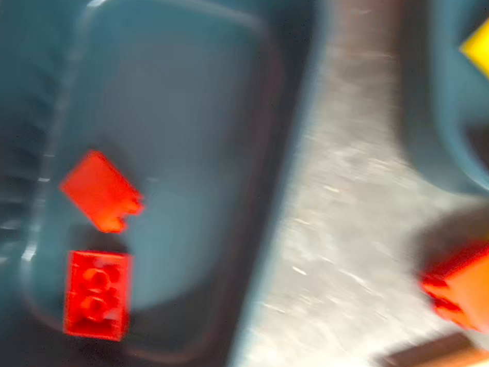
Suppose the red lego at (96, 187) gets flicked horizontally so it leaves the picture as soon as possible. Does it go right or left?
=> left
Suppose the image were accidentally flipped top-to-bottom. On which side of centre would the dark teal container at (155, 34) then be, right or left?
=> left
